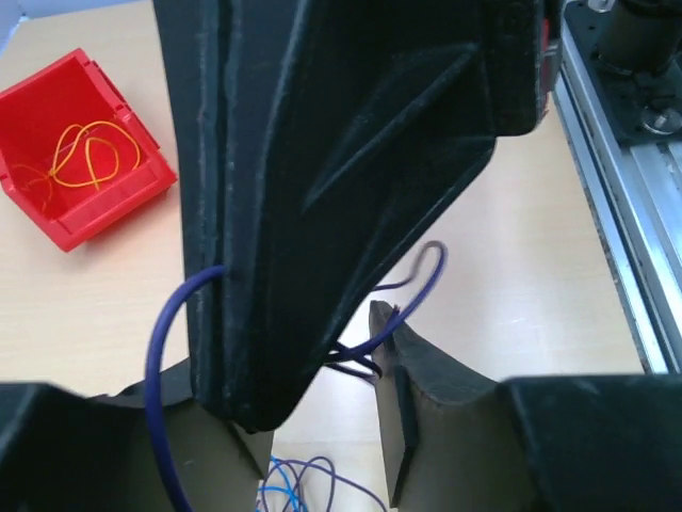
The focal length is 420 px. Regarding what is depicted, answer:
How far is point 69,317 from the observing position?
36.8 centimetres

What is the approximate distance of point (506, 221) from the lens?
0.344 metres

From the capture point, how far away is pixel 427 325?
0.314m

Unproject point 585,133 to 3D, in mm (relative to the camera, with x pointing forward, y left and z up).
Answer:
(377, -221, 117)

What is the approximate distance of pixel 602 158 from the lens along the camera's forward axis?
0.360 meters

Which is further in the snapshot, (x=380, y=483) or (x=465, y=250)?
(x=465, y=250)

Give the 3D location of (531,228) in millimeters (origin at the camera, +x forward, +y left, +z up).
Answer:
(337, -152, 27)

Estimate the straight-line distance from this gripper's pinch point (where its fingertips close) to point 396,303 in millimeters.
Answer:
183

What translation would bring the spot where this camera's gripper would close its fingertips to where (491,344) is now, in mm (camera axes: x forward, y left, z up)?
(151, -112, -43)

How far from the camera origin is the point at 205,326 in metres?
0.065

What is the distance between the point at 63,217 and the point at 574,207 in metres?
0.436

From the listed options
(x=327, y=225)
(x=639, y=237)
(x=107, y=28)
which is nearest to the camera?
(x=327, y=225)

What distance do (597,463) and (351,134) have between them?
59mm

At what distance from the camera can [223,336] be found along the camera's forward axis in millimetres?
66

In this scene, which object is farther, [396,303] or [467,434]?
[396,303]

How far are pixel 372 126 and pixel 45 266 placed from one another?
0.438 metres

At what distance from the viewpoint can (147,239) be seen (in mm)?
394

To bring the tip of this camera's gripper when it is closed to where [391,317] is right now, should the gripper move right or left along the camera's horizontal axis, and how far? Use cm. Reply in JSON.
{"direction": "right", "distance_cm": 2.0}

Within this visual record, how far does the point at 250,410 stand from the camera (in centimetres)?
6.9

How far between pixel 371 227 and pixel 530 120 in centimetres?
4.5

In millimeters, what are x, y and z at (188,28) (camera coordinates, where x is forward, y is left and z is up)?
(63, 24, 36)

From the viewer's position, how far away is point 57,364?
1.140 feet

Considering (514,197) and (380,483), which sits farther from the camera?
(514,197)

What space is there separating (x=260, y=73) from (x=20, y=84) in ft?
1.619

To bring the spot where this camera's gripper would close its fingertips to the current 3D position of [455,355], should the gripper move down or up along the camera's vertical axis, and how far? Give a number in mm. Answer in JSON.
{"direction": "down", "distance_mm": 51}

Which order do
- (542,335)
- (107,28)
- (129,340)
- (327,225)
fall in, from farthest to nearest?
(107,28), (129,340), (542,335), (327,225)

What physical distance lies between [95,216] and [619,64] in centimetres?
49.8
